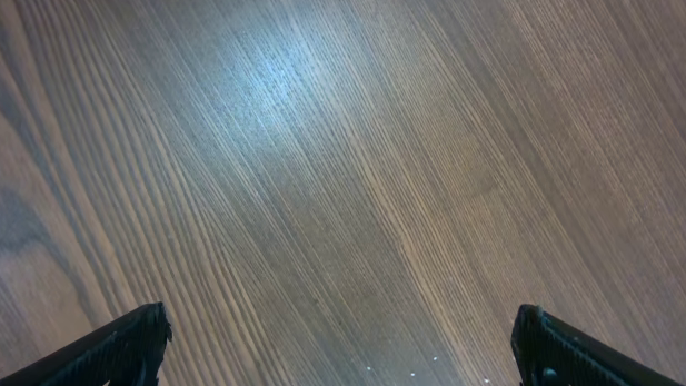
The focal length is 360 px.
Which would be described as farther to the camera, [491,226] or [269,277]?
[491,226]

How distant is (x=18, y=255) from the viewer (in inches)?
10.45

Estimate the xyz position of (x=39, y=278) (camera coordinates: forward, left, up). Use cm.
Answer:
(26.6, 22.7, -6.4)

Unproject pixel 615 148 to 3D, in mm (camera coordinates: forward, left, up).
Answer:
(320, -243, 40)

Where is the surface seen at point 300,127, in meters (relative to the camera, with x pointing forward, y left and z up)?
(0.291, 0.034, 0.053)

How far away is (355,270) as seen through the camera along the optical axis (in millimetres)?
291

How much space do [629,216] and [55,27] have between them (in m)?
0.502

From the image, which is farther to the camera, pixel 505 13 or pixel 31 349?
pixel 505 13

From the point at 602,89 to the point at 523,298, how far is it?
19.9 cm

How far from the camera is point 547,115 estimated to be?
0.314 m

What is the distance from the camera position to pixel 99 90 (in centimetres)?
27.6

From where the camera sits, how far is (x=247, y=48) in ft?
0.950

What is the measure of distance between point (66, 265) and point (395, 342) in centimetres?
26.1

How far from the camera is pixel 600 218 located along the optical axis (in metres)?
0.316

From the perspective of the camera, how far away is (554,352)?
77 mm

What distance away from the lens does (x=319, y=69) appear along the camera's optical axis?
0.295 metres

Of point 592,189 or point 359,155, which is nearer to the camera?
point 359,155

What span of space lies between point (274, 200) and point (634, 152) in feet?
1.053

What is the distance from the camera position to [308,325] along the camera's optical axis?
28.5cm

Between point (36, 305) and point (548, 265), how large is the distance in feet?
1.341

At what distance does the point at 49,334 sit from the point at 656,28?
0.571 m
